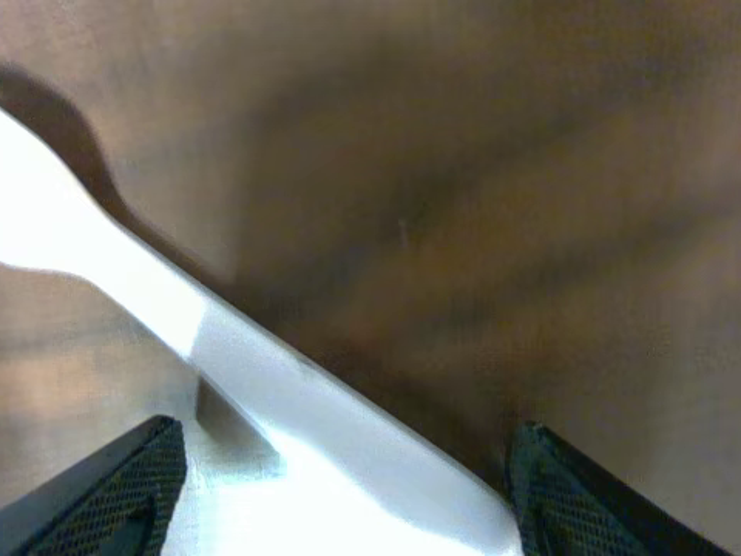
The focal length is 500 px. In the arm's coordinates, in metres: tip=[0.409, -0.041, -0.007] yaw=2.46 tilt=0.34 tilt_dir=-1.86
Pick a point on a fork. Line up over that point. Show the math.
Fork: pixel (6, 193)
Spot straight below the gripper: (347, 444)
Error right in the picture ~ -0.073 m
Error up in the picture ~ 0.050 m
Picture right, in the arm's axes = (cos(yaw), sin(yaw)) = (cos(2.46), sin(2.46)) = (-0.777, 0.630)
Picture up, in the arm's axes = (-sin(yaw), cos(yaw)) = (-0.630, -0.777)
Move = error right * picture right + error up * picture up = -0.073 * (-0.777, 0.630) + 0.050 * (-0.630, -0.777) = (0.025, -0.085) m
Goal = tip + move = (0.409, -0.041) + (0.025, -0.085) = (0.434, -0.126) m
Distance to move = sqrt(0.025**2 + (-0.085)**2) = 0.089 m
Lined up before the move (within 0.02 m)? 0.089 >= 0.02, so no
